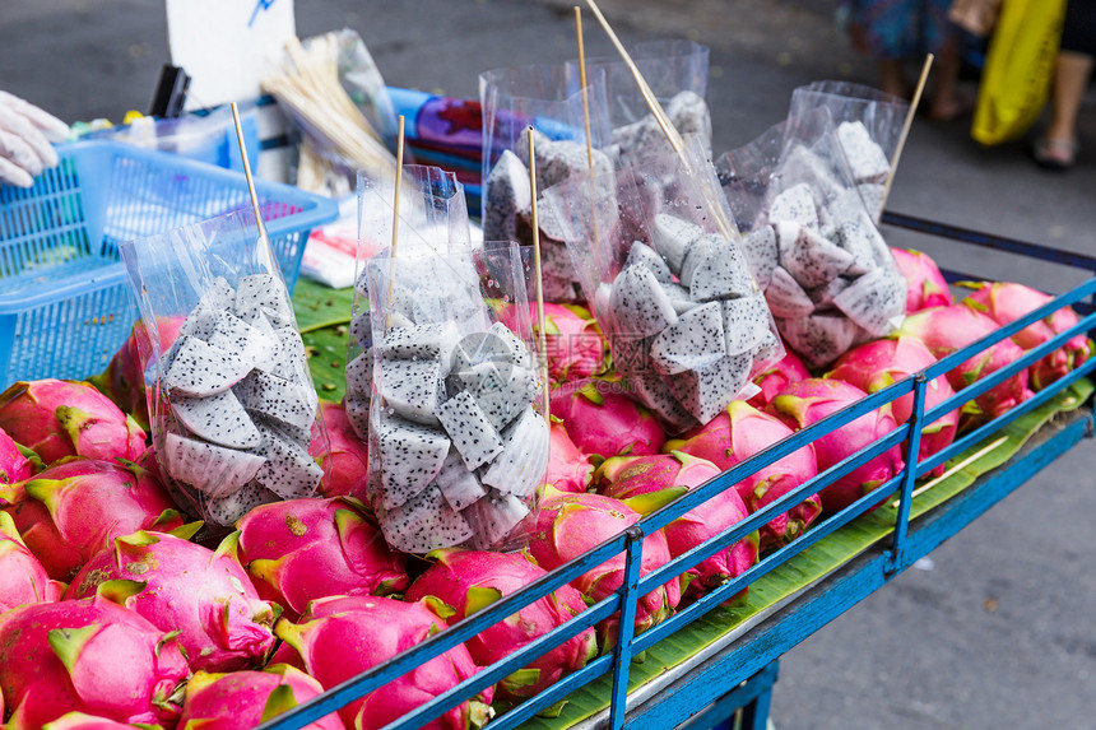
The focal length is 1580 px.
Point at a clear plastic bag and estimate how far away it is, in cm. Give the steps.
Location: (224, 370)
Edge pixels: (196, 224), (250, 507)
Size in pixels = √((250 - 196)² + (507 - 224)²) = 288 px
Actual size ≈ 18.8 cm
Depth = focal length · actual size / size in pixels = 1580 · 18.8 / 288 = 103.1 cm
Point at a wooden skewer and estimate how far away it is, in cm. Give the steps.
Location: (538, 277)
Edge pixels: (530, 126), (548, 427)
Size in pixels = √((548 - 530)² + (427 - 126)²) = 302 px
Actual size ≈ 20.7 cm
Depth = focal length · actual size / size in pixels = 1580 · 20.7 / 302 = 108.3 cm
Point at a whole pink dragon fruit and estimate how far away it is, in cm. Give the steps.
Location: (185, 596)
Edge pixels: (98, 553), (272, 642)
Size in pixels = √((272 - 98)² + (642 - 553)²) = 195 px
Actual size ≈ 11.8 cm
Depth = focal length · actual size / size in pixels = 1580 · 11.8 / 195 = 95.6 cm
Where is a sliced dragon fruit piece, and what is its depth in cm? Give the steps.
Location: (209, 465)
Edge pixels: (162, 454), (254, 475)
Size in pixels = √((254 - 162)² + (475 - 454)²) = 94 px
Actual size ≈ 6.0 cm
Depth = focal length · actual size / size in pixels = 1580 · 6.0 / 94 = 100.9 cm
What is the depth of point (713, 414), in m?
1.19
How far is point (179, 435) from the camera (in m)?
1.01
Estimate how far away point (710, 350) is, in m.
1.16
